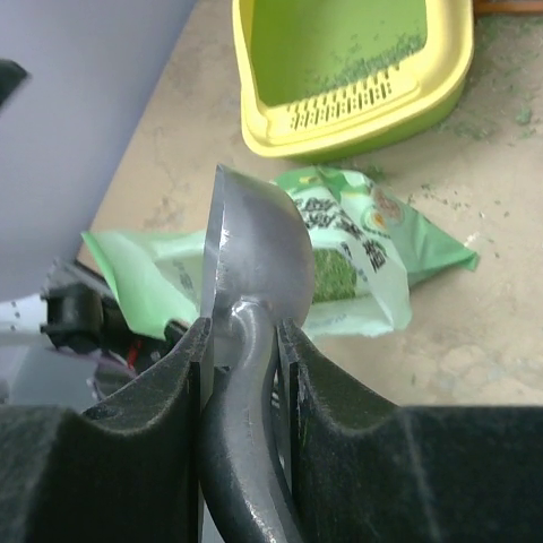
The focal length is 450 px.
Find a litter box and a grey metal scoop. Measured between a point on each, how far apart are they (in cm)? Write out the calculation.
Litter box: at (359, 68), depth: about 59.6 cm
Grey metal scoop: at (258, 283), depth: about 15.6 cm
Offset in the image plane: about 31.9 cm
Depth offset = 59.6 - 15.6 = 44.0 cm
Straight-line distance = sqrt(offset in the image plane^2 + depth offset^2) = sqrt(31.9^2 + 44.0^2) = 54.3 cm
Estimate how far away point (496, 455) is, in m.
0.03
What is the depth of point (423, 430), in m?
0.04
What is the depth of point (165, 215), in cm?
75.7
